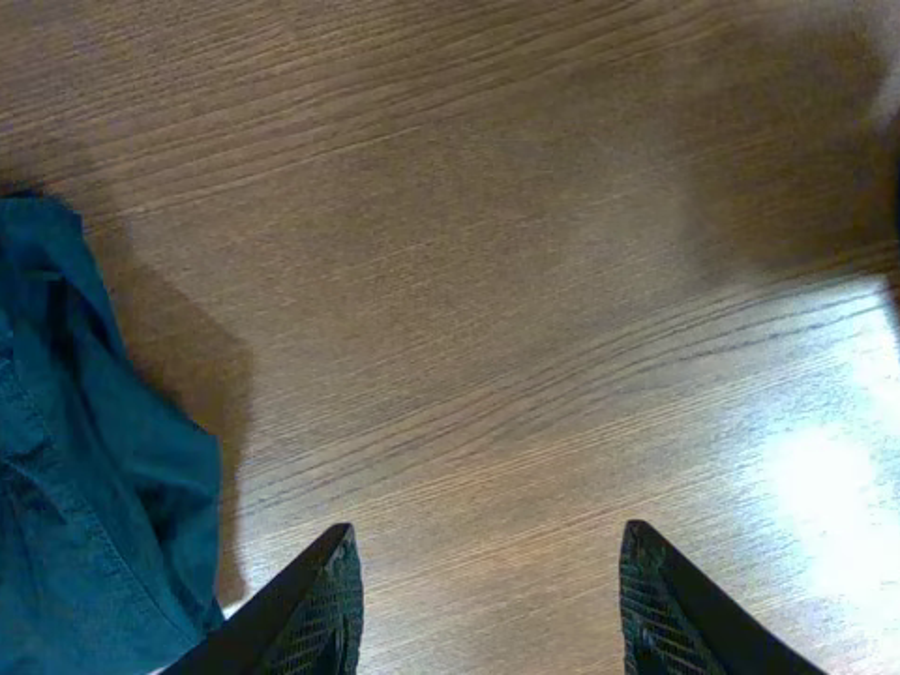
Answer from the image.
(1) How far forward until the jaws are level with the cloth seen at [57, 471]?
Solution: 0.140 m.
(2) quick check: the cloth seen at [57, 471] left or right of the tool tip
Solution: Left.
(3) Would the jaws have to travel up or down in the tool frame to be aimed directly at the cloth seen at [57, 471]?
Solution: Down.
